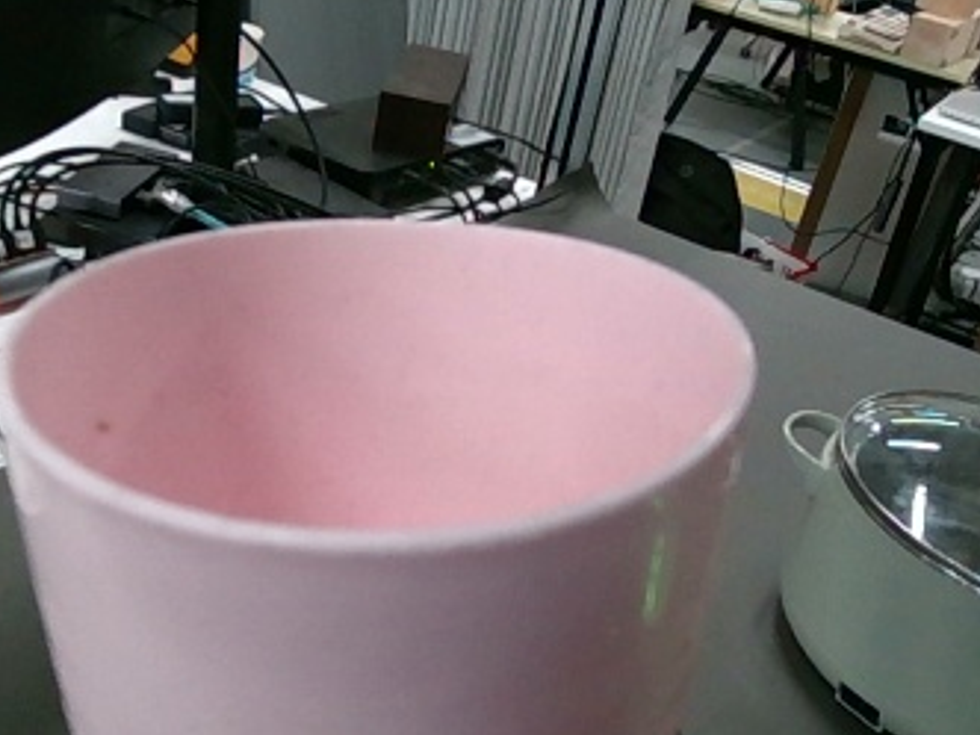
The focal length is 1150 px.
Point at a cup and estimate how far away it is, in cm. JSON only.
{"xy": [379, 600], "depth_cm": 7.8}
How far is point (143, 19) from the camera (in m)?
1.035
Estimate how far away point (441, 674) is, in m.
0.083
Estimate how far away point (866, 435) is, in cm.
73.0
